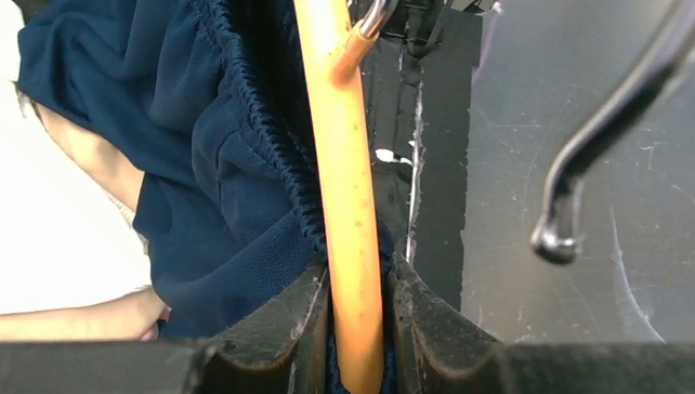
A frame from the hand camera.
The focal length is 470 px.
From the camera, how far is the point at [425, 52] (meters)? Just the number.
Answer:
0.488
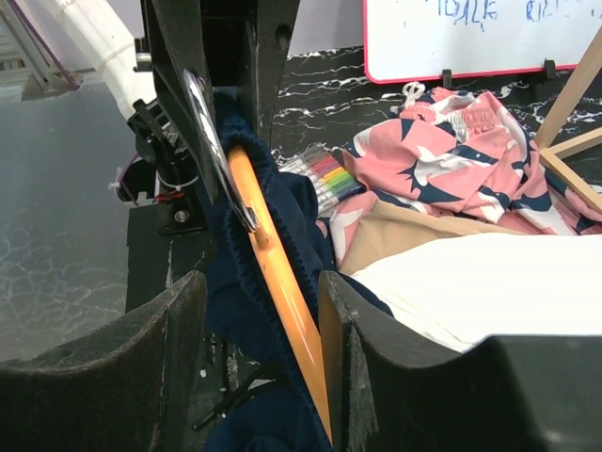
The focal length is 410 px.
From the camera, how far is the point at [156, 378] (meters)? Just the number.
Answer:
0.082
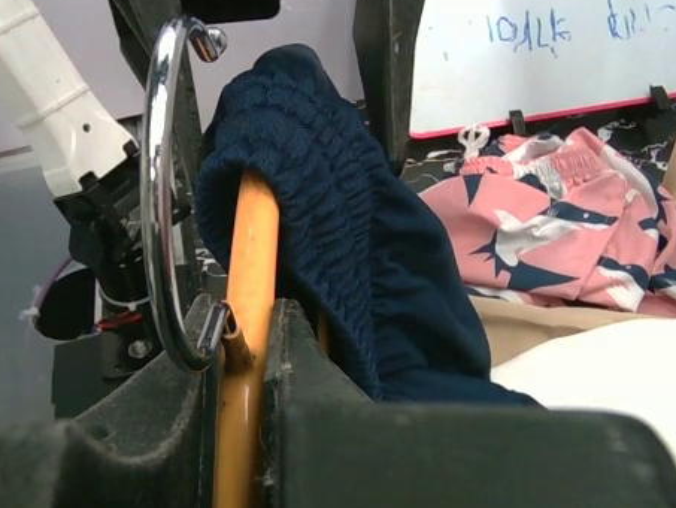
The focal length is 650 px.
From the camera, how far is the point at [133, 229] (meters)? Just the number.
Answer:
0.502
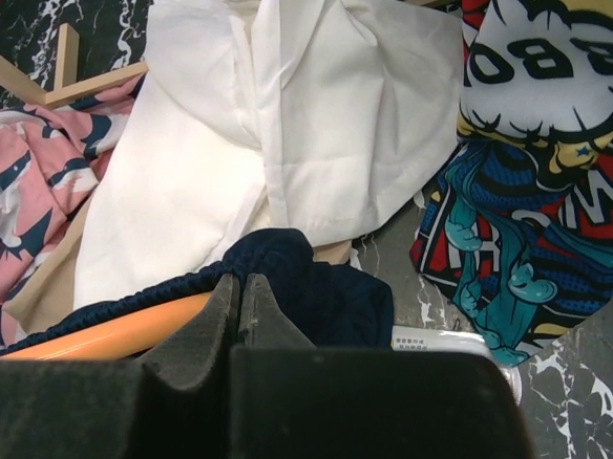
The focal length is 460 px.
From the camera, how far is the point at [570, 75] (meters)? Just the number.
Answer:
0.198
